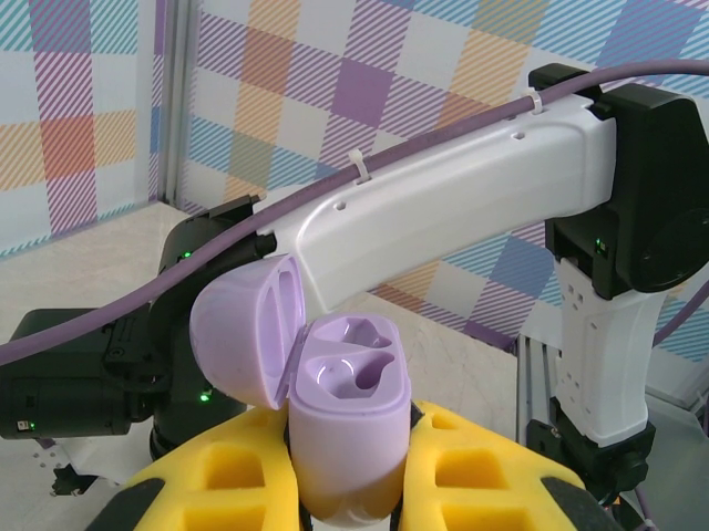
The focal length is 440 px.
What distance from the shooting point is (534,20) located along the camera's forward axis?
590 mm

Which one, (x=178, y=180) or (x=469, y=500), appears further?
(x=178, y=180)

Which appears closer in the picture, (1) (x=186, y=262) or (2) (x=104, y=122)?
(1) (x=186, y=262)

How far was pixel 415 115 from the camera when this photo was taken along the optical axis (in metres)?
0.690

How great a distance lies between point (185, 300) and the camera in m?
0.196

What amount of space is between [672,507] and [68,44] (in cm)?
98.7

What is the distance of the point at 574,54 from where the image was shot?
0.589 meters

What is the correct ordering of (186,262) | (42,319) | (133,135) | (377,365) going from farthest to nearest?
(133,135)
(42,319)
(186,262)
(377,365)

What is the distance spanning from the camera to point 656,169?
205mm

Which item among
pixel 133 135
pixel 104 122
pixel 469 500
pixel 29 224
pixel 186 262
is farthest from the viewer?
pixel 133 135

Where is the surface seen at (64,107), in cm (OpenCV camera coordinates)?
(-40.8, -22.9, 61.9)

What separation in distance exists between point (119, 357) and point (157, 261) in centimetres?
48.9

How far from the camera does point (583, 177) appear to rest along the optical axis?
21.7 centimetres

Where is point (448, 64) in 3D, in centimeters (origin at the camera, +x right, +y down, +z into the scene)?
(14.9, -30.3, 64.6)

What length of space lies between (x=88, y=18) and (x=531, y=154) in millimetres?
669

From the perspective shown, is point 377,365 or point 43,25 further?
point 43,25

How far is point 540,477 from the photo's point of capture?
0.068 m

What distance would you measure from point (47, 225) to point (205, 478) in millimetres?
741

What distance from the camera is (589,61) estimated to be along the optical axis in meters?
0.587

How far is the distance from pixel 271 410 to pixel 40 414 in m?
0.198

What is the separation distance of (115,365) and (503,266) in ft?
2.107

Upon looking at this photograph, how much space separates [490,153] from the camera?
0.679ft

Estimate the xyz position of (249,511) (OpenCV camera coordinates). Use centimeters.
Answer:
(-1.4, 3.5, 6.2)
